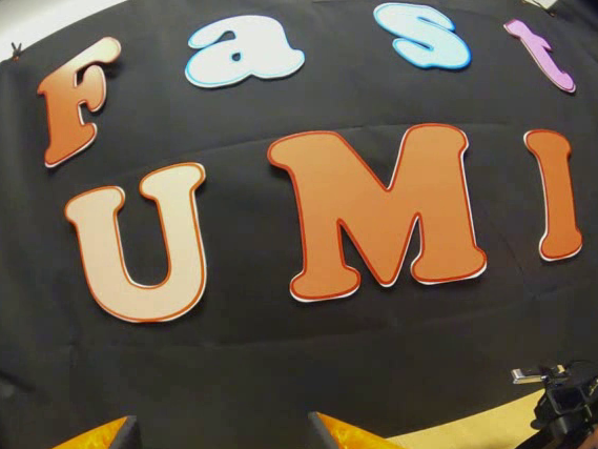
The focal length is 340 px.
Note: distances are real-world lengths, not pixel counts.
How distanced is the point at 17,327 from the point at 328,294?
70.7cm

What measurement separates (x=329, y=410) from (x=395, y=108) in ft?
2.132

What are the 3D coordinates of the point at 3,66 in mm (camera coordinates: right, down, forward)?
(-900, -689, 680)

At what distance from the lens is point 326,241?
0.548m

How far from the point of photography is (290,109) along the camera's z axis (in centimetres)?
59.5

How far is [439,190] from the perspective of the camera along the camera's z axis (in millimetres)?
555

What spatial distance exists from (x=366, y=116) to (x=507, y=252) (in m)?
0.374

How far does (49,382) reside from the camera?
0.521m

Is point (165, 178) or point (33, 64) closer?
point (165, 178)

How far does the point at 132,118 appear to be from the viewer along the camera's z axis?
2.063 feet

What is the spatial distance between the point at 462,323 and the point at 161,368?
582 millimetres

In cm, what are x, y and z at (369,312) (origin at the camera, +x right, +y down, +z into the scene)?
(12.5, 16.4, 54.8)

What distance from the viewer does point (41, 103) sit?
0.671 m

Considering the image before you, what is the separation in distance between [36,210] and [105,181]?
215 mm

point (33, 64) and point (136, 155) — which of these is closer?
point (136, 155)

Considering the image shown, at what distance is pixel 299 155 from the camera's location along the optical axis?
0.567m

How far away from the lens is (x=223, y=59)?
64.5cm

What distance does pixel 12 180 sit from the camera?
2.014 ft

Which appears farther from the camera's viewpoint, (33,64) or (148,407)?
(33,64)

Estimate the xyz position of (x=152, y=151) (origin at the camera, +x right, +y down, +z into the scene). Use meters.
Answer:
(-0.275, -0.172, 0.604)

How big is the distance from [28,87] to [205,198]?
751 mm
